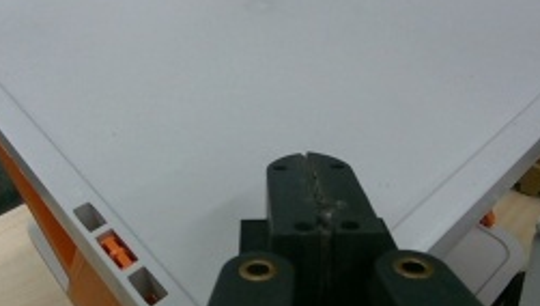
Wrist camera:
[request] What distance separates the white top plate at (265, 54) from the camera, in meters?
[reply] Maybe 0.177m.
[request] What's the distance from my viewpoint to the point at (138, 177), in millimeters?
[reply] About 125mm.
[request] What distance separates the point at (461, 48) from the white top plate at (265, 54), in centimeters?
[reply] 7.4cm
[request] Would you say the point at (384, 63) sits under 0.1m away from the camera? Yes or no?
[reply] No.
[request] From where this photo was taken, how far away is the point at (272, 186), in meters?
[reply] I'd say 0.091m.
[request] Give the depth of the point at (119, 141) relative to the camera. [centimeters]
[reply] The camera is 13.7cm from the point at (119, 141).
